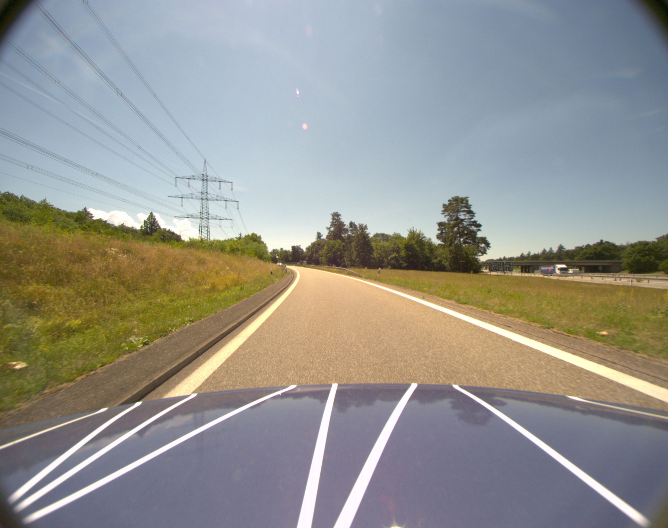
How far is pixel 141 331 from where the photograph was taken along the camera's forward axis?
214 inches

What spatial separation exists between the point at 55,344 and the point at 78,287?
3087 millimetres

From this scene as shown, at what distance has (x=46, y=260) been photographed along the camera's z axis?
609 centimetres

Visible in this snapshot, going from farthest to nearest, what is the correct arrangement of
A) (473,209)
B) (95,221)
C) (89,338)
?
1. (95,221)
2. (473,209)
3. (89,338)

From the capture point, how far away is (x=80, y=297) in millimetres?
6404

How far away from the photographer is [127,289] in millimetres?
8007

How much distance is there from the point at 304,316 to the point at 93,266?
7057mm

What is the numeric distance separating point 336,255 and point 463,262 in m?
29.8

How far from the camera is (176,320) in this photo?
253 inches

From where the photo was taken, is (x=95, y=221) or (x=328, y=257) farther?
(x=95, y=221)

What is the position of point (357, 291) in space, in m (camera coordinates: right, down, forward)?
(1.16, 1.36, 12.57)

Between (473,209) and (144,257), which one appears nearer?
(144,257)

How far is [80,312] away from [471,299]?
38.2ft

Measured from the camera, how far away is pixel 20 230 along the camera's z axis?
348 inches

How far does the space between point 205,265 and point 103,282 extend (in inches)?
372

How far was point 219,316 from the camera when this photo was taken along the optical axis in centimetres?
720

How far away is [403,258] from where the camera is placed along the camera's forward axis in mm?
54829

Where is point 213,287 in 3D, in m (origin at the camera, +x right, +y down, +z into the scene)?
(-6.04, 1.05, 11.63)

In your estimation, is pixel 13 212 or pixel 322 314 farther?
pixel 13 212

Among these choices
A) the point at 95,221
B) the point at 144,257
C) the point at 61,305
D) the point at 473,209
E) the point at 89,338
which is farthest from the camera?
the point at 95,221

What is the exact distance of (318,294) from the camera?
12.4m

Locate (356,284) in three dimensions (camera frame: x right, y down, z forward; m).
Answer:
(1.50, 1.26, 16.46)

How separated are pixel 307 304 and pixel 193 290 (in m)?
5.36
